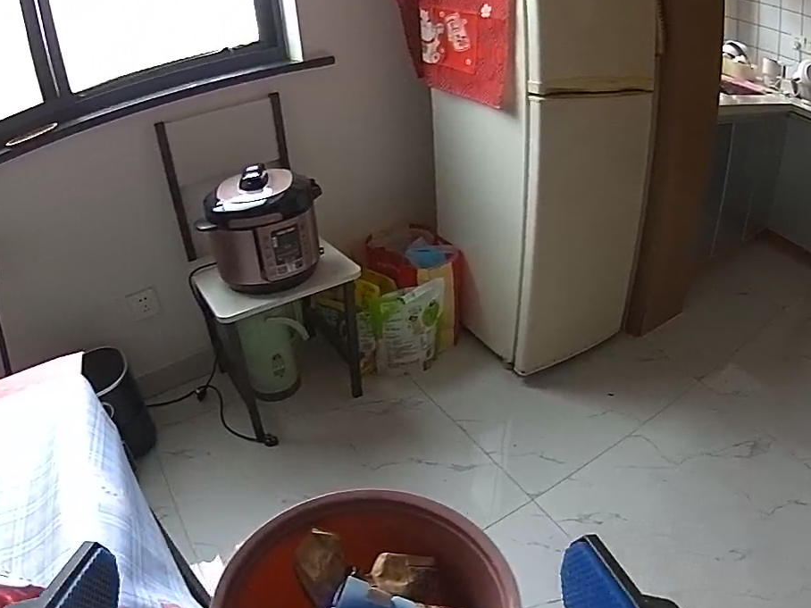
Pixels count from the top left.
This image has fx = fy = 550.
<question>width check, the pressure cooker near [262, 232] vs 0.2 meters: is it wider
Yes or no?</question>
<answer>Yes</answer>
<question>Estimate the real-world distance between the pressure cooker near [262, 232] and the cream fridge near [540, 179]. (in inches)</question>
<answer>Close to 27.1 inches.</answer>
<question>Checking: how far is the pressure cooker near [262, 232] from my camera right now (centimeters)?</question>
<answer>Looks like 123.1 centimeters.</answer>
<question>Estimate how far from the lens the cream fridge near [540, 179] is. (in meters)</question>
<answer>Maybe 1.216 meters.</answer>
